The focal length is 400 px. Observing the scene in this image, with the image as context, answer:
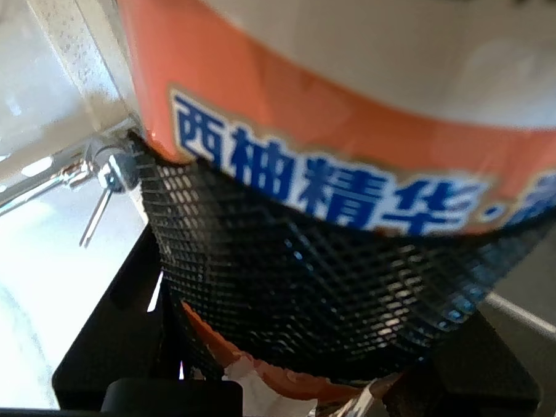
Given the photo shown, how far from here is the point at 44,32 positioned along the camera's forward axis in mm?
422

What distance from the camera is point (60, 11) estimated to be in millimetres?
420

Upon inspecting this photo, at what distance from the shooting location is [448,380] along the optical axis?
0.253 ft

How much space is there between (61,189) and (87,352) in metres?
0.49

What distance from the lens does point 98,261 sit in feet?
1.89

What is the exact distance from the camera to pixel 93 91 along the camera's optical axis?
1.542 ft

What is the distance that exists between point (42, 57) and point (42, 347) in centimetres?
41.8

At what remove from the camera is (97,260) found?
573 millimetres

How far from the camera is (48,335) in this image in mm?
568

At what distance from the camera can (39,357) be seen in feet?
1.87

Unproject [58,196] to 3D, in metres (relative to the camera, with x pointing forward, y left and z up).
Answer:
(0.501, 0.291, 0.016)

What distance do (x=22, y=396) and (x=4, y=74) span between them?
0.48 m

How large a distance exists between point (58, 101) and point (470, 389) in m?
0.51

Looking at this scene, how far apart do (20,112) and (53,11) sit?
11.9 centimetres

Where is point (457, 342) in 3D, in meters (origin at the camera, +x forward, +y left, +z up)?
(0.085, -0.037, -0.028)

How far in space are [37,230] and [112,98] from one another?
0.670 feet

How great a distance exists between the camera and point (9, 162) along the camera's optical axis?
1.461ft

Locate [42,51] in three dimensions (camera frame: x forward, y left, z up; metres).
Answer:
(0.427, 0.267, 0.179)
